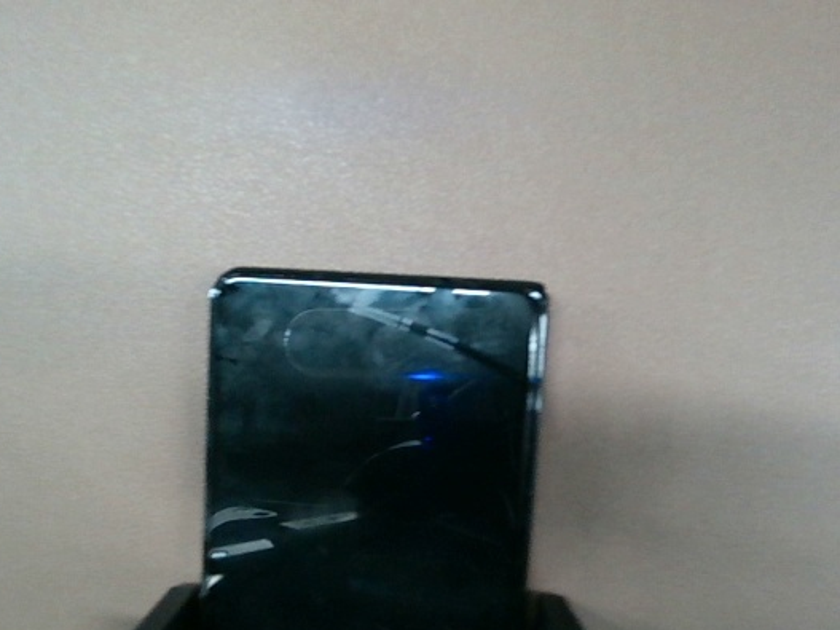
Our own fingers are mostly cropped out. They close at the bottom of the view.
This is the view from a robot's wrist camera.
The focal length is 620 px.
gripper move toward the long black phone at pixel (373,511) ... Right 0 centimetres, up 4 centimetres, back 3 centimetres
